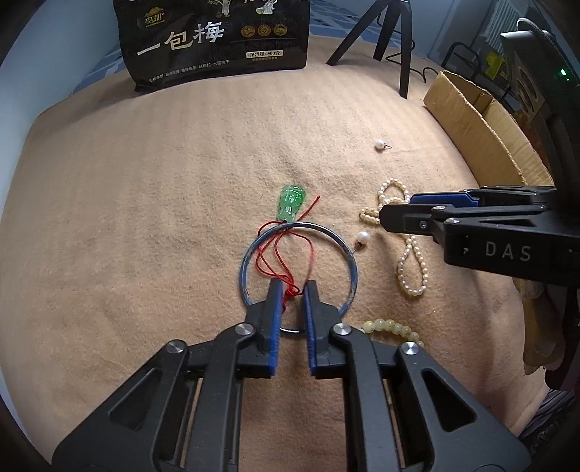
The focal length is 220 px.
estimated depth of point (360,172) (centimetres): 17.2
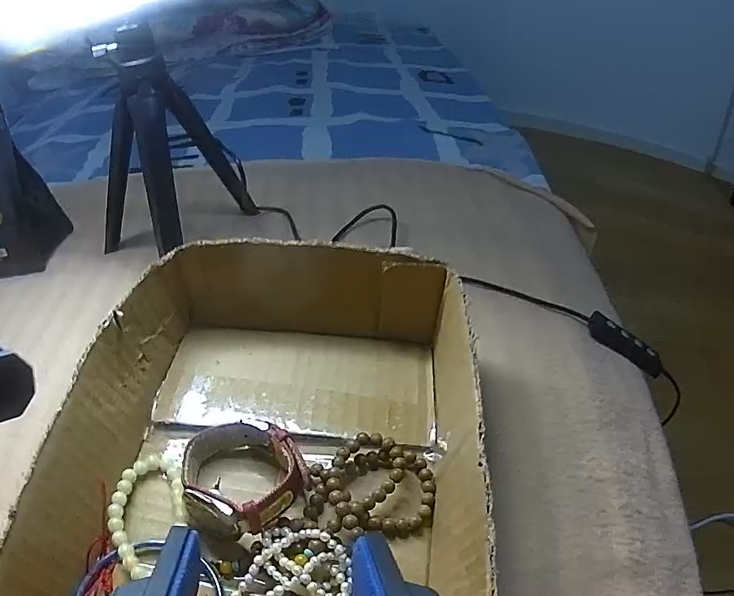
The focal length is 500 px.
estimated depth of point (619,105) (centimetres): 152.9
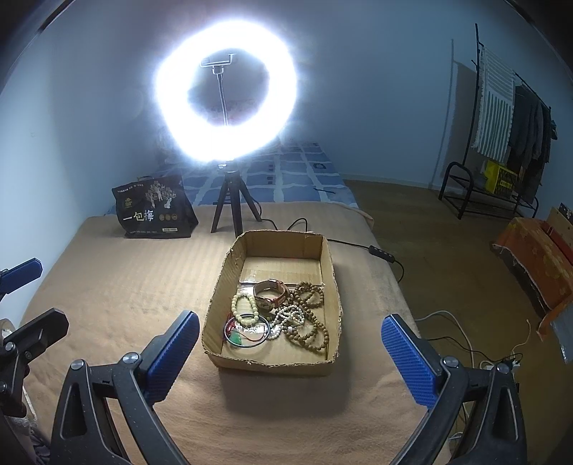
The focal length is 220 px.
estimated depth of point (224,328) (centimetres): 31.4
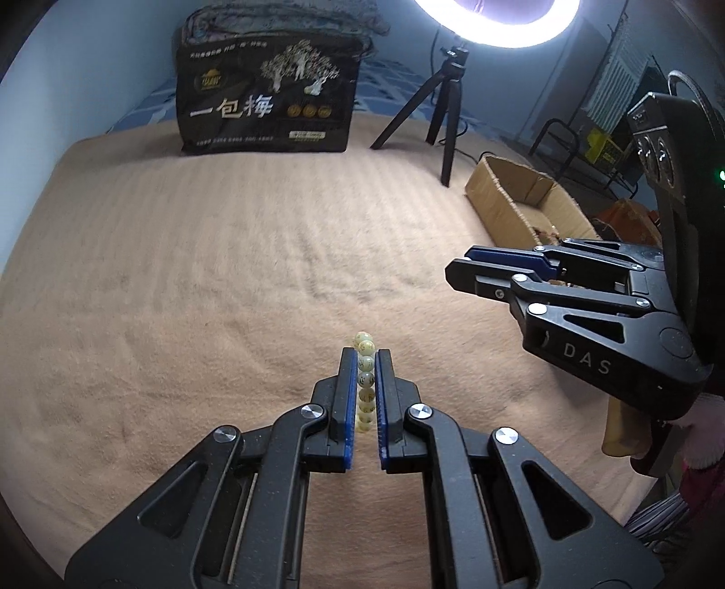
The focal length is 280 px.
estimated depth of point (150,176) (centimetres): 25.8
